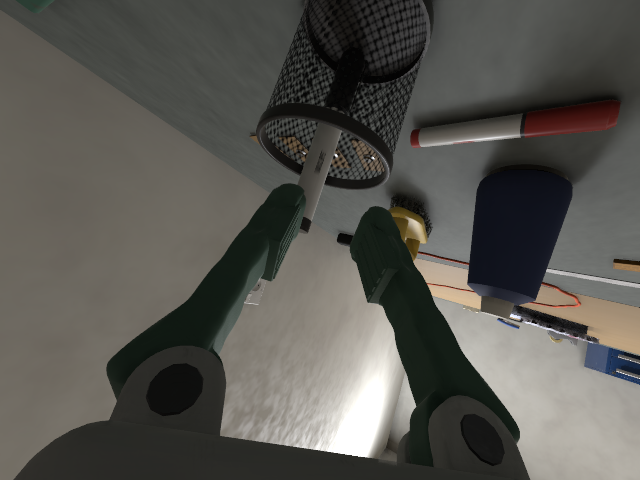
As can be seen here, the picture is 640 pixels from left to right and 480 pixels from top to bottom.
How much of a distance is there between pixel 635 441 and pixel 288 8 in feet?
12.49

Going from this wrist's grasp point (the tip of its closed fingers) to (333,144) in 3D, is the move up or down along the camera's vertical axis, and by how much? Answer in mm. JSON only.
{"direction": "up", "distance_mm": 55}

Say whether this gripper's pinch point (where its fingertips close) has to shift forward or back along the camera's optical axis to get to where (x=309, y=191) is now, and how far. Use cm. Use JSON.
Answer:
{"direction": "forward", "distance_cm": 3.9}

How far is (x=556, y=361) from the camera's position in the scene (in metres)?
2.61

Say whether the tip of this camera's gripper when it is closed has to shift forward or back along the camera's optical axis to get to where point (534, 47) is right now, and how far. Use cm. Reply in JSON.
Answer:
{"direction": "forward", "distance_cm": 2.3}

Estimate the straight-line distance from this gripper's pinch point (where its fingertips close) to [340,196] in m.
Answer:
0.40

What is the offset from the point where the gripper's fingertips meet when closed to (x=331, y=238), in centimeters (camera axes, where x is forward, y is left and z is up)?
(96.4, -4.2, -0.3)

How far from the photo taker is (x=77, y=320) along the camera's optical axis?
44.4 cm

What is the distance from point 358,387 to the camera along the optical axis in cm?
178.1

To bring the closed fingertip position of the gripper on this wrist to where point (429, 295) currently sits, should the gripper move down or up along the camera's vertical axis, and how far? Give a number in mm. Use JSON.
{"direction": "down", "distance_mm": 28}

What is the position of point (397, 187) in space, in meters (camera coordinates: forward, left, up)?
(0.406, -0.115, 0.078)

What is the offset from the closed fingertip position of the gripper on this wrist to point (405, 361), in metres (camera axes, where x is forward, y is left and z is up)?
(-0.047, -0.023, -0.048)

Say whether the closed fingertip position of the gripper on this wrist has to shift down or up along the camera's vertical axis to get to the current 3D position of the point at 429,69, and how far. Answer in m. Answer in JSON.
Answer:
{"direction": "up", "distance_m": 0.113}

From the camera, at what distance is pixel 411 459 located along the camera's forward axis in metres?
0.07

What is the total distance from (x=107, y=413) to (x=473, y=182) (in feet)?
2.38

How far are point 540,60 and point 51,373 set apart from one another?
0.69m

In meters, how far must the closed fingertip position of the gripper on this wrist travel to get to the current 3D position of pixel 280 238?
0.04

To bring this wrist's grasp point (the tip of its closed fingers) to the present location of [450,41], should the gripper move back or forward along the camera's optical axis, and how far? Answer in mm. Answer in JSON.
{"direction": "forward", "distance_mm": 35}

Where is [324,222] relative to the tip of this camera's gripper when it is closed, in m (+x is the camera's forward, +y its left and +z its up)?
(0.666, -0.009, 0.043)

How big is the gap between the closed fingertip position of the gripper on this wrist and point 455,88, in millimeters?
158
